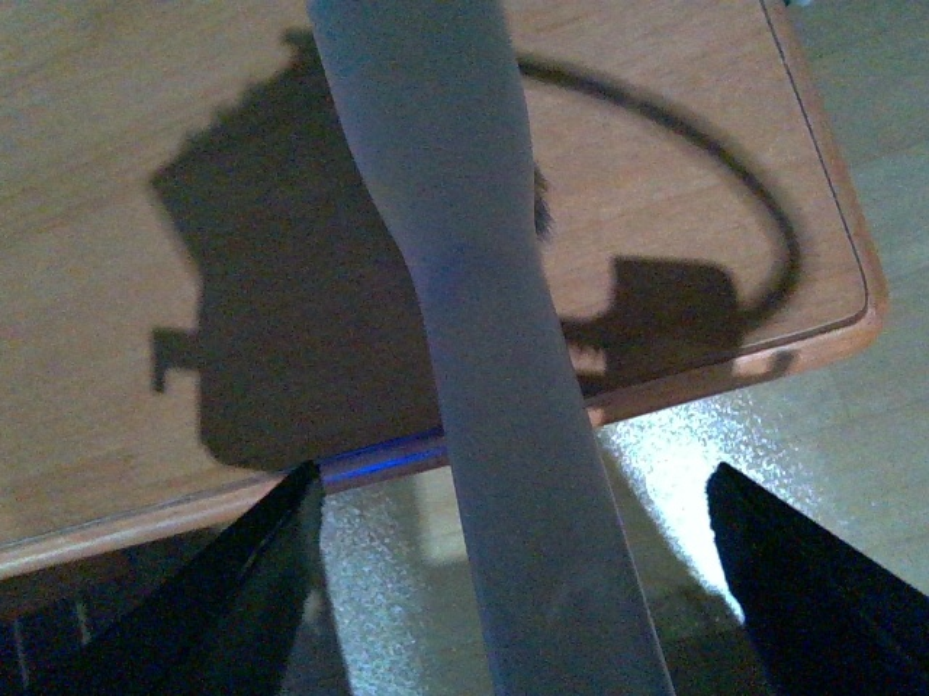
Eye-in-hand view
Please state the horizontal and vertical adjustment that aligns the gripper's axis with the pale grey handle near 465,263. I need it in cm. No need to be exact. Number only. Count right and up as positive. (-1, 3)
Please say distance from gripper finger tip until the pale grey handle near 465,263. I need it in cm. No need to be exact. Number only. 4
